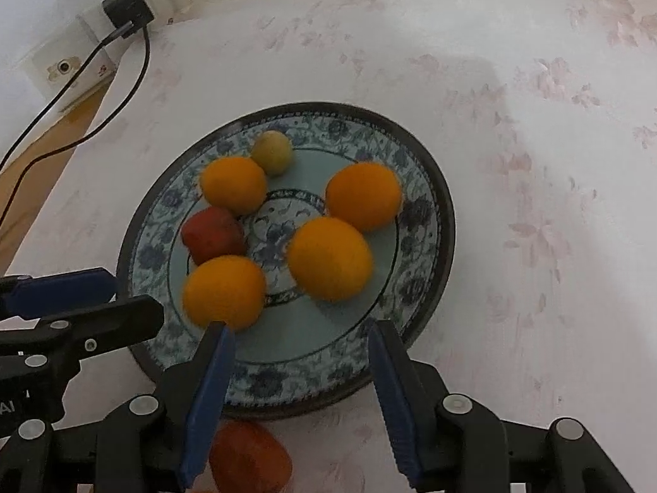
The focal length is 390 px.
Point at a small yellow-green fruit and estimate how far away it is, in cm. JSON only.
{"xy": [272, 152], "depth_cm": 20.7}
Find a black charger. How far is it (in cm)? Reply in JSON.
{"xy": [126, 4], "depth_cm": 29.2}
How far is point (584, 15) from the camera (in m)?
0.19
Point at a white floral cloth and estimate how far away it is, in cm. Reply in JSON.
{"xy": [554, 186], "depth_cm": 17.0}
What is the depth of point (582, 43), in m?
0.20
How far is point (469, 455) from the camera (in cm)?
6.1
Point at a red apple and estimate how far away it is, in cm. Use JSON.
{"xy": [212, 234], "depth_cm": 17.6}
